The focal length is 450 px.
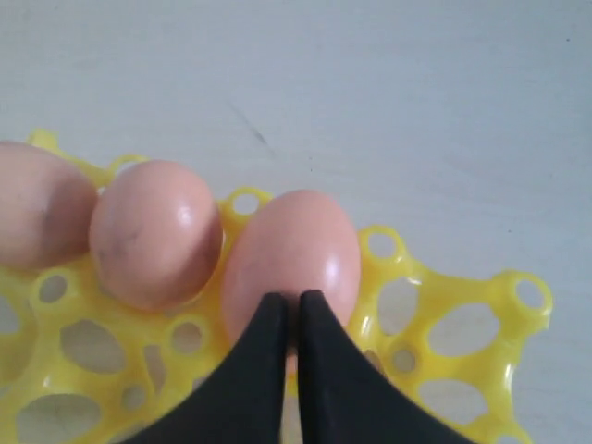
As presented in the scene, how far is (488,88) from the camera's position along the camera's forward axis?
0.768ft

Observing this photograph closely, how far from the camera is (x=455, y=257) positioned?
197 millimetres

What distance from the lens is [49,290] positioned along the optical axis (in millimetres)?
159

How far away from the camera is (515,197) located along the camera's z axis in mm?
208

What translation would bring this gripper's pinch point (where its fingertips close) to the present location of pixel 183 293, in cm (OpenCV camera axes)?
(-3.5, -0.3, 2.7)

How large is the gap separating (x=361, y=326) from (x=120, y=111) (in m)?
0.165

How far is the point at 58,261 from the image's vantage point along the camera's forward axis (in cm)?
16.3

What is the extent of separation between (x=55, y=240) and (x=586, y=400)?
0.202 m

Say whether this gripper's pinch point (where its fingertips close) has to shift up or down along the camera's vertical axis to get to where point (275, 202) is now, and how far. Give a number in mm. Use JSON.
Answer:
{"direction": "up", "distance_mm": 32}

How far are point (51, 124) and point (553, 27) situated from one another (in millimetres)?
270

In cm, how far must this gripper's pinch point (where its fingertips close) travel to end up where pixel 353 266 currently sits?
2.7

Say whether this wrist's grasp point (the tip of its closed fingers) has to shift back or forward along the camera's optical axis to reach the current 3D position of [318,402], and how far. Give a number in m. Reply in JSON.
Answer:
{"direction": "back", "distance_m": 0.050}

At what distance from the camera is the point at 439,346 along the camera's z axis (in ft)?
0.598

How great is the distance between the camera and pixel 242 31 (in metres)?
0.257

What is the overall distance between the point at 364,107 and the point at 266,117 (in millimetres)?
50

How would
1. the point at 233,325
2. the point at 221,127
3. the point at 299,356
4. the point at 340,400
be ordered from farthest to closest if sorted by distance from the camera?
the point at 221,127 > the point at 233,325 > the point at 299,356 > the point at 340,400

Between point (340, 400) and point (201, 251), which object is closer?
point (340, 400)

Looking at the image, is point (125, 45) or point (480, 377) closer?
point (480, 377)

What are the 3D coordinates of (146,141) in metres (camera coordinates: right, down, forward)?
(-0.074, -0.031, 0.229)

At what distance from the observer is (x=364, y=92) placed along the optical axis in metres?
0.237

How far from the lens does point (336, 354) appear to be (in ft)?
0.278

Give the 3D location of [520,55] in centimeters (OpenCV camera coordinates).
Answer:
(11.9, -7.8, 24.2)

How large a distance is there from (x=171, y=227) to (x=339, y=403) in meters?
0.085

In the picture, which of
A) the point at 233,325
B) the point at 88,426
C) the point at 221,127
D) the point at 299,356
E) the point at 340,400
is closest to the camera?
the point at 340,400

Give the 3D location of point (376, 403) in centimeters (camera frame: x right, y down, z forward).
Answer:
(1.2, 3.0, 6.9)

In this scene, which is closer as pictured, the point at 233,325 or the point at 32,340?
the point at 233,325

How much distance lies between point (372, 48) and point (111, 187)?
16.4 cm
